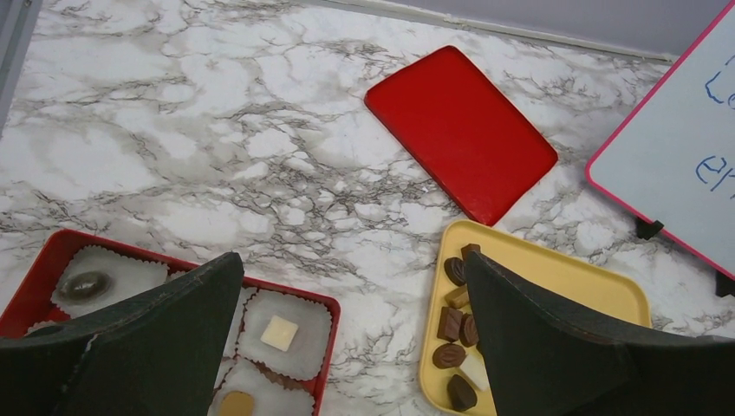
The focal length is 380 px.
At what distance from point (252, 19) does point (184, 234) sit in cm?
32.3

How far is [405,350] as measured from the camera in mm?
404

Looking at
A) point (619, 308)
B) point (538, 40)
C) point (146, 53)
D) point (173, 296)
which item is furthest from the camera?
point (538, 40)

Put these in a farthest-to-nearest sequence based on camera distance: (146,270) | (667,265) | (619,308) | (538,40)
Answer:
(538,40), (667,265), (619,308), (146,270)

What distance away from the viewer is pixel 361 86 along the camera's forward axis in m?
0.528

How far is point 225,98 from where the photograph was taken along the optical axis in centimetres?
46.1

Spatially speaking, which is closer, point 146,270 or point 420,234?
point 146,270

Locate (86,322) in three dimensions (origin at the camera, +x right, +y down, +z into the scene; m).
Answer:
(-0.060, 0.023, 0.079)

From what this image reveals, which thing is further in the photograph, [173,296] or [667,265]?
[667,265]

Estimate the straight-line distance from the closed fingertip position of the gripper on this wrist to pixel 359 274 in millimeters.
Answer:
278

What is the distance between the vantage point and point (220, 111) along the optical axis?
452mm

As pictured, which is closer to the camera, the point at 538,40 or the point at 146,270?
the point at 146,270

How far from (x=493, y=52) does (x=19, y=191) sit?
0.665 m

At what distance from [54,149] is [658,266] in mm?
786

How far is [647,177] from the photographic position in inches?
20.84

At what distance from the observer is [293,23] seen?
0.537m

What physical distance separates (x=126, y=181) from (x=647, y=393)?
0.454 m

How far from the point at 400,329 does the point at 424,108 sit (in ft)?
1.009

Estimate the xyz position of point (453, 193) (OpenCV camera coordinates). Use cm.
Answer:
(10.8, -2.5, 48.9)

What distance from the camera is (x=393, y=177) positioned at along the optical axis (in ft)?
1.587

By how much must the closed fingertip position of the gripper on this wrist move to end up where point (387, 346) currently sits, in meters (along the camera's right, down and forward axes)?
(0.025, 0.124, 0.252)

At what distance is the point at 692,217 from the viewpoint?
0.532 meters

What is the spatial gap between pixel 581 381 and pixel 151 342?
9.1 cm

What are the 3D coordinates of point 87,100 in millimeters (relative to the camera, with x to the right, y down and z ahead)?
(-315, -124, 413)

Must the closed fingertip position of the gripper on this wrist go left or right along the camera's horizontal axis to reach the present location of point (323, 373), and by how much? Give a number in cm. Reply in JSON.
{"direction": "left", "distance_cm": 3.5}

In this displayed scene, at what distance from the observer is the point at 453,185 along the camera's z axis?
0.500 m

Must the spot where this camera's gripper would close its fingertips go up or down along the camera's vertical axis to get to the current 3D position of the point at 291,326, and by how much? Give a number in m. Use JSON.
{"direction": "down", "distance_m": 0.091}
